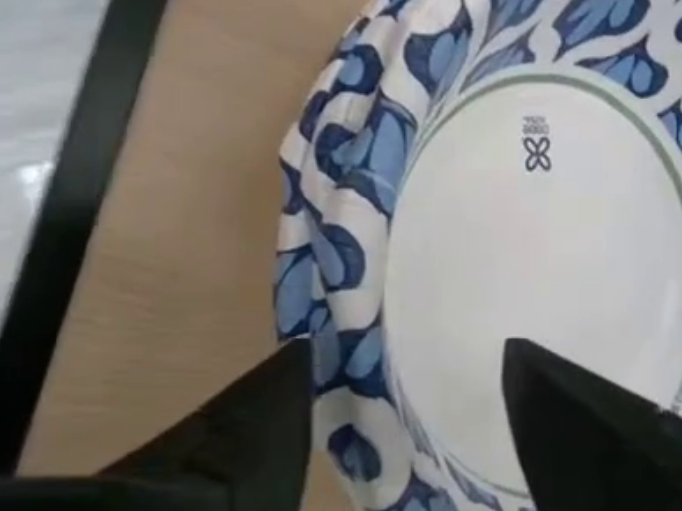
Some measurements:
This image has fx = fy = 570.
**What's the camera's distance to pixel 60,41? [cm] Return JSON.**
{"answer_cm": 28.2}

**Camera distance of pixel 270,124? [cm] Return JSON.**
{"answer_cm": 16.5}

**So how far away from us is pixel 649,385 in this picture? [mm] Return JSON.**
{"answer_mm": 191}

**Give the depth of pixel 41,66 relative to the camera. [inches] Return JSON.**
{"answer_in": 11.0}

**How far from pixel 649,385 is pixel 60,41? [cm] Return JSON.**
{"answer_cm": 29.8}

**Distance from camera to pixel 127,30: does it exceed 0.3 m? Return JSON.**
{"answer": false}

